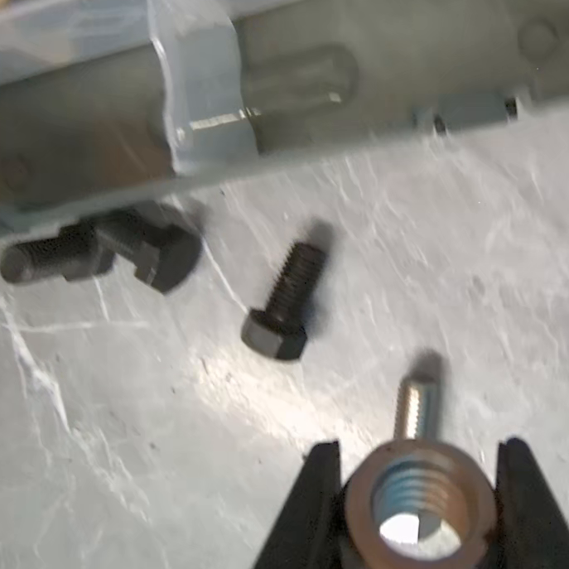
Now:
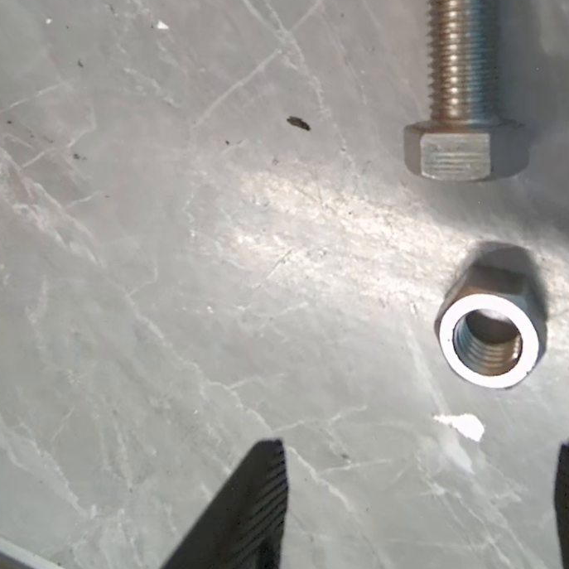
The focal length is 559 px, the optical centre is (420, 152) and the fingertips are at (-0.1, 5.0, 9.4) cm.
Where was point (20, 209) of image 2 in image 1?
[99, 472]
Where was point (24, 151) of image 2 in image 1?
[115, 435]
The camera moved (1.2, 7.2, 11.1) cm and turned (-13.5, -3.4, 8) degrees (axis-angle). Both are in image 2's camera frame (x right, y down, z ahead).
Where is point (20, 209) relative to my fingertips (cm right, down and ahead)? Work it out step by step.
Same point in image 1: (99, 472)
Lens distortion: small
Without the rotation = (99, 472) rotated by (13.5, 3.4, -8) degrees = (204, 342)
Shift in x = 204 - 20 = 184 px
Pixels from centre = 204 - 420 = -216 px
Depth = (focal length · move right - pixels from centre · move ahead) / shift = (559 · 1.2 - (-216) · 11.1) / 184 = (670.8 - (-2397.6)) / 184 = 3068.4 / 184 = 16.7 cm
Right of the camera = (x - centre x) · depth / focal length = (20 - 420) · 16.7 / 559 = -11.9 cm
Down from the camera = (y - centre y) · depth / focal length = (209 - 152) · 16.7 / 559 = 1.7 cm
From the fingertips = (right, down, depth) - fingertips = (-11.9, 1.7, 16.7) - (-0.1, 5.0, 9.4) = (-11.8, -3.3, 7.3) cm
Between the fingers? no
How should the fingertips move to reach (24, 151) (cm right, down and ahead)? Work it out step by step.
Same point in image 1: (115, 435)
Lens distortion: small
Without the rotation = (115, 435) rotated by (13.5, 3.4, -8) degrees = (210, 312)
Shift in x = 210 - 24 = 186 px
Pixels from centre = 210 - 420 = -210 px
Depth = (focal length · move right - pixels from centre · move ahead) / shift = (559 · 1.2 - (-210) · 11.1) / 186 = (670.8 - (-2331)) / 186 = 3001.8 / 186 = 16.1 cm
Right of the camera = (x - centre x) · depth / focal length = (24 - 420) · 16.1 / 559 = -11.4 cm
Down from the camera = (y - centre y) · depth / focal length = (151 - 152) · 16.1 / 559 = 0.0 cm
From the fingertips = (right, down, depth) - fingertips = (-11.4, 0.0, 16.1) - (-0.1, 5.0, 9.4) = (-11.3, -5.0, 6.7) cm
Between the fingers? no
